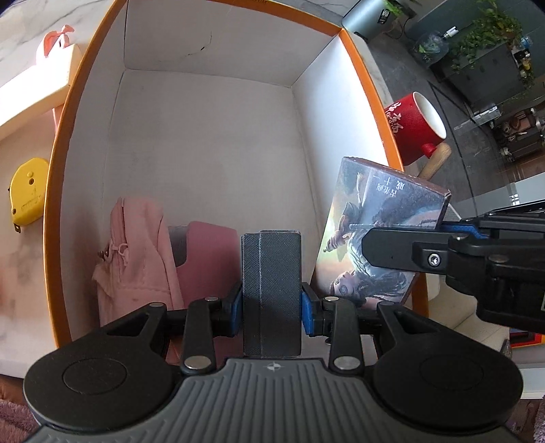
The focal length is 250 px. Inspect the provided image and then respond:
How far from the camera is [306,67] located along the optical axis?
0.227 metres

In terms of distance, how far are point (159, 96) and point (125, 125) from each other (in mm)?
45

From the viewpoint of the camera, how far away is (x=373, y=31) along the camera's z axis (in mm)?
1185

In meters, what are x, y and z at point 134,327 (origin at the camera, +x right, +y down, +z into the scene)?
(-0.049, 0.036, 0.076)

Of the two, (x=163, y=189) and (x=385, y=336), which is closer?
(x=385, y=336)

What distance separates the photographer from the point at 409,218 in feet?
0.328

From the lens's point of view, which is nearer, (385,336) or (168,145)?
(385,336)

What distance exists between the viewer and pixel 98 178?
0.159m

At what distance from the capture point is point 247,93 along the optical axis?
9.71 inches

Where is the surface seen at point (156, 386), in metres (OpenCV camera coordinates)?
(-0.027, 0.037, 0.046)

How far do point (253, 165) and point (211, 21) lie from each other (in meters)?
0.141

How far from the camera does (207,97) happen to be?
0.226 m

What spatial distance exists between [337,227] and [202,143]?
6.02 inches

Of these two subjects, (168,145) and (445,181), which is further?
(445,181)

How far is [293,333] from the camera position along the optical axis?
0.128 m

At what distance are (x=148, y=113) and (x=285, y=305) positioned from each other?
200 mm

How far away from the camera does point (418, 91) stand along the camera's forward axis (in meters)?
1.491
